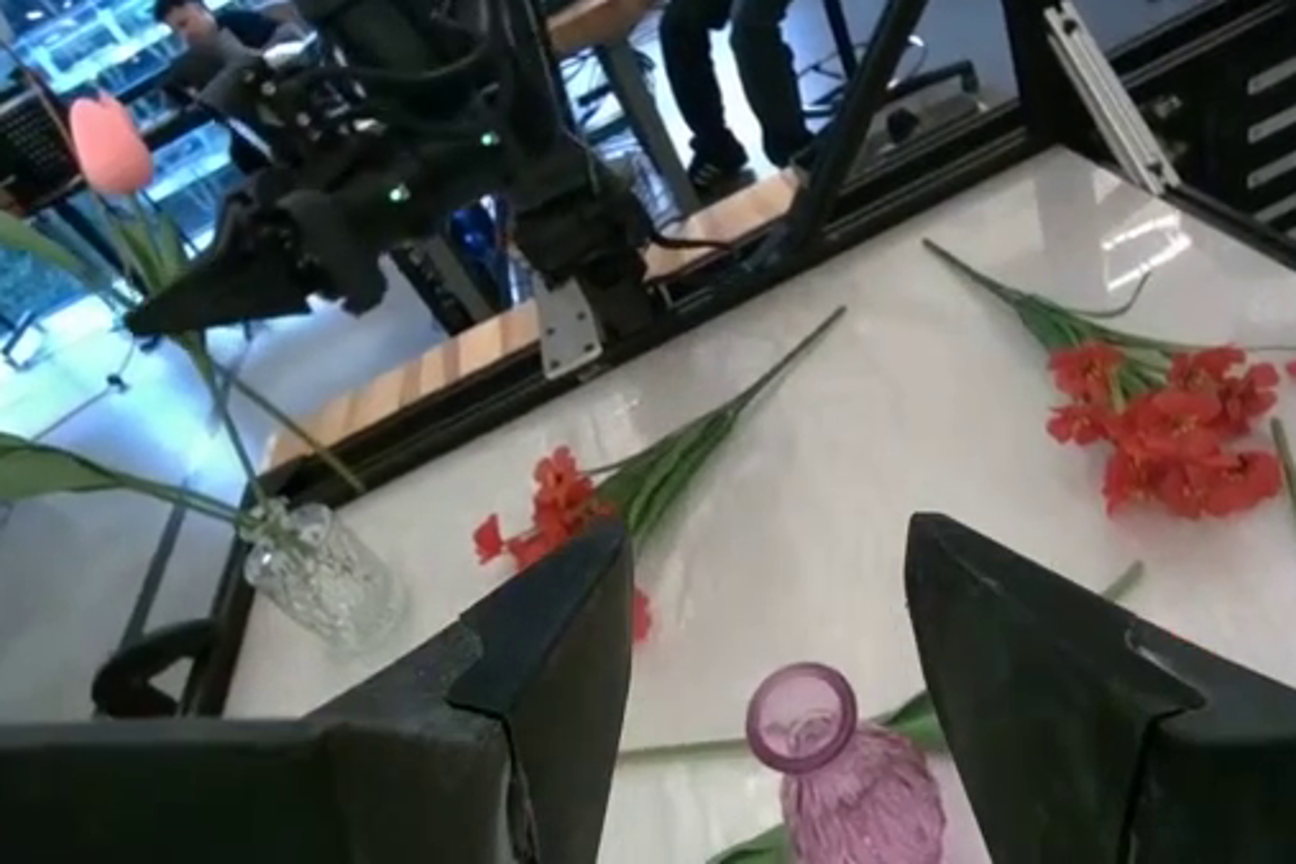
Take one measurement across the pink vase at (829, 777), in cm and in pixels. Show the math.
Real size ≈ 5.1 cm
Edges: (782, 798), (909, 744)
Size in the image = √((909 − 782)² + (798 − 744)²) = 138 px
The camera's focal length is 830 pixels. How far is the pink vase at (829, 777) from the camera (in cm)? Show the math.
Distance from the camera = focal length × real size / size in the image = 830 × 5.1 / 138 = 30.7 cm
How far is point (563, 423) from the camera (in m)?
0.65
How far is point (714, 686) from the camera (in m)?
0.42
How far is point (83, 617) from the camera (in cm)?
251.9
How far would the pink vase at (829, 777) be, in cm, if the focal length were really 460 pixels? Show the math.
Distance from the camera = focal length × real size / size in the image = 460 × 5.1 / 138 = 17.0 cm
